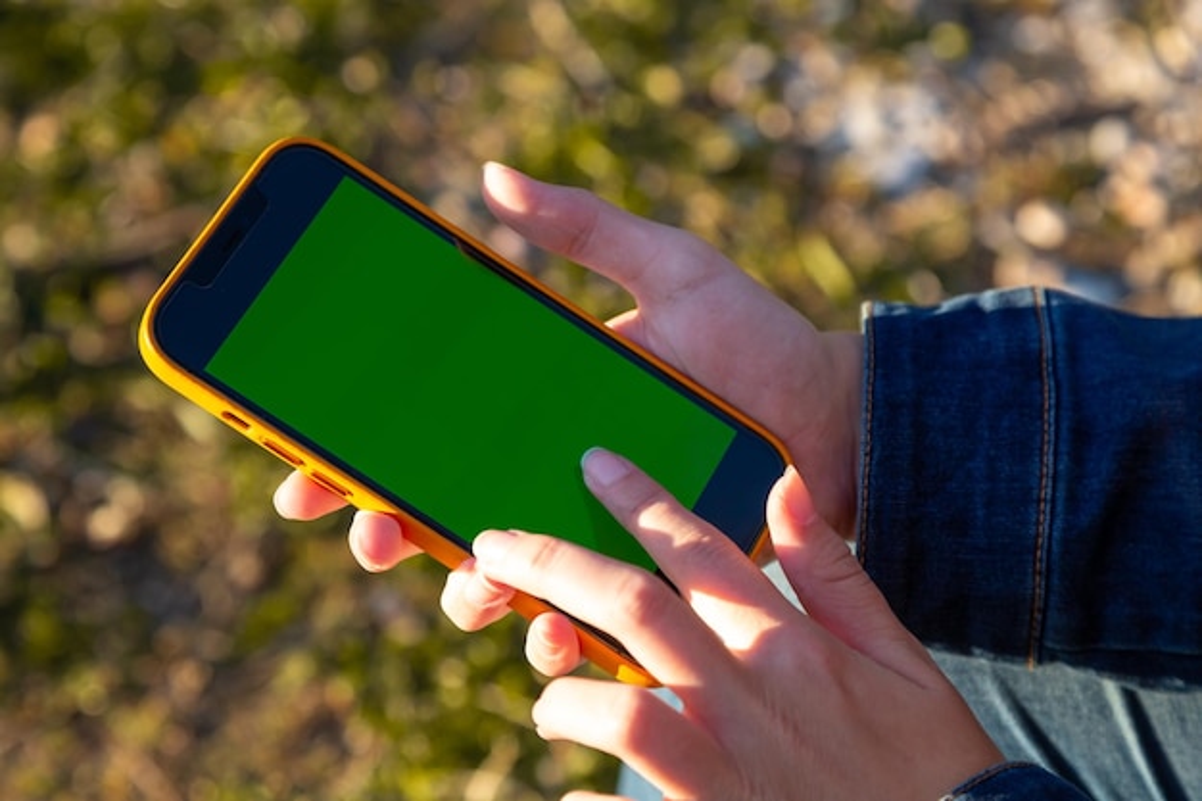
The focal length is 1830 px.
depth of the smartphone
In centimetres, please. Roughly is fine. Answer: 44 cm
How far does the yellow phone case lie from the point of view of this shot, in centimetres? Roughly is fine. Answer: 42 cm
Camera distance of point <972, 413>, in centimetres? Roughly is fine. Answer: 45 cm
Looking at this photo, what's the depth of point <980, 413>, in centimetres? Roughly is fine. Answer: 45 cm
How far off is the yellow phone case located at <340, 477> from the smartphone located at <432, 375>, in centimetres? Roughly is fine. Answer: 4 cm
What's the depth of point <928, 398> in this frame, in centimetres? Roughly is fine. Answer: 45 cm
